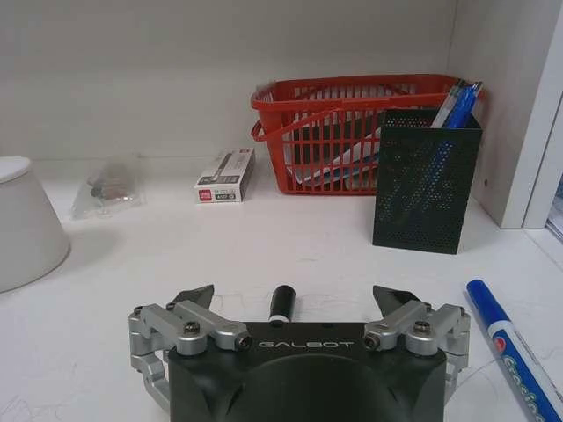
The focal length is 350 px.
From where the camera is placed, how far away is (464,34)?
1.365 feet

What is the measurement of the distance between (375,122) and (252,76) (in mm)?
242

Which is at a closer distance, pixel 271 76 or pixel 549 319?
pixel 549 319

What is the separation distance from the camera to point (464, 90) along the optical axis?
289 mm

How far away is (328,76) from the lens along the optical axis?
1.646 feet

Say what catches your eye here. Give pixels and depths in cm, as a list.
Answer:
- black pen (283, 303): 23.6 cm

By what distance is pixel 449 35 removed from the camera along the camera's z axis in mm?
459

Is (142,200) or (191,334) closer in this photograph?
(191,334)

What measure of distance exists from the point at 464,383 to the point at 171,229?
29.3 centimetres

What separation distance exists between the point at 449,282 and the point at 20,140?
727 mm

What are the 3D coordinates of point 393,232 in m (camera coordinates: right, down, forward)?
(0.103, 0.016, 0.304)

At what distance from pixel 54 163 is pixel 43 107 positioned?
0.097m

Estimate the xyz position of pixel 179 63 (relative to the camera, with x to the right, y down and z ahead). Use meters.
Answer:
(-0.148, -0.229, 0.522)

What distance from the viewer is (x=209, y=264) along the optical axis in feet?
1.015

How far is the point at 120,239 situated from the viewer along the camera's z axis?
0.359 meters

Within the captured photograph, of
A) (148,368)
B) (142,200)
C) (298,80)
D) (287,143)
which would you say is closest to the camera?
(148,368)

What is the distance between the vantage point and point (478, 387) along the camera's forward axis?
189 millimetres

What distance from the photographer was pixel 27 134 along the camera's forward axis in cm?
61.8
